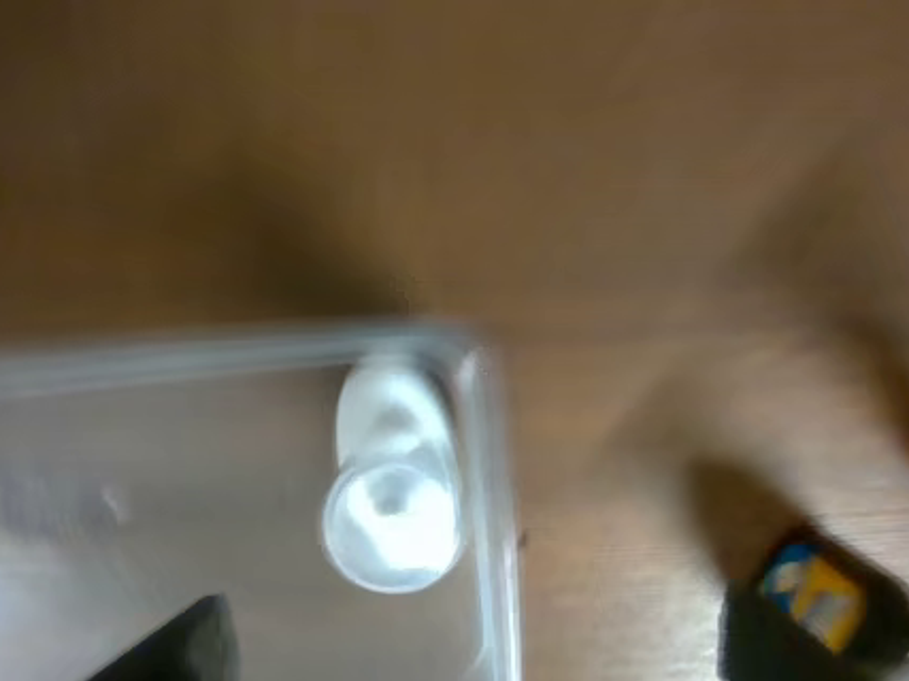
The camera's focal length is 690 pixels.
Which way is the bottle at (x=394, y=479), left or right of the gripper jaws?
left
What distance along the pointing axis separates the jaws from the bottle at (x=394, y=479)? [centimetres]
6.0
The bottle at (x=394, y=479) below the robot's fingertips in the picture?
no
